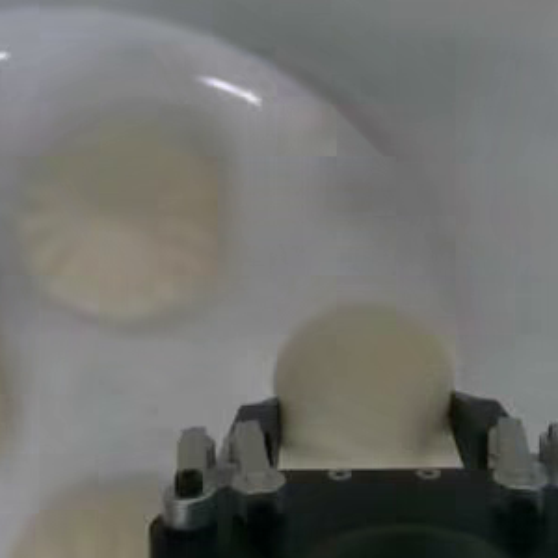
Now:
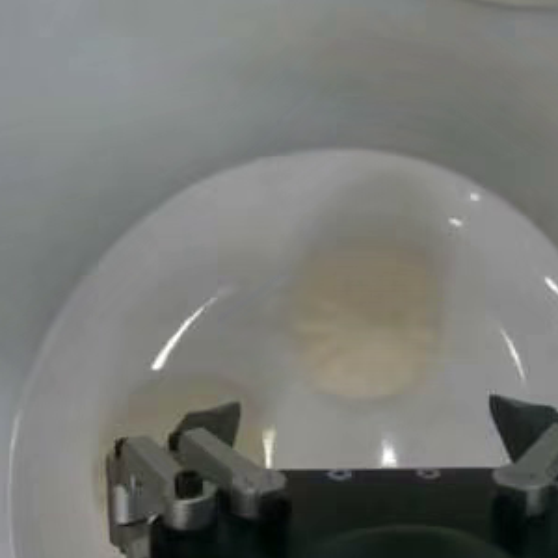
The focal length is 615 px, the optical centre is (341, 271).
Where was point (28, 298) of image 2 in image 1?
out of view
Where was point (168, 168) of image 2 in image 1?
out of view
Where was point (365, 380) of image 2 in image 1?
[132, 296]
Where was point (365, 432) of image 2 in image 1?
[136, 358]
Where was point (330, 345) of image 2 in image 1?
[82, 254]
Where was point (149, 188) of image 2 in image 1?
out of view
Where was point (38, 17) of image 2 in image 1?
out of view
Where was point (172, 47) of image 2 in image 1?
out of view
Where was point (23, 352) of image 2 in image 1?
out of view
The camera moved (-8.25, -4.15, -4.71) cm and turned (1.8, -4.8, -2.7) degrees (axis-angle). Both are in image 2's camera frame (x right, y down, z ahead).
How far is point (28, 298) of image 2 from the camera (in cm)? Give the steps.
Match in image 1: out of view, so can't triangulate
Estimated depth ≈ 28.9 cm
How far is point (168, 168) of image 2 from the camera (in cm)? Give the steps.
Match in image 1: out of view, so can't triangulate
Estimated depth ≈ 30.3 cm
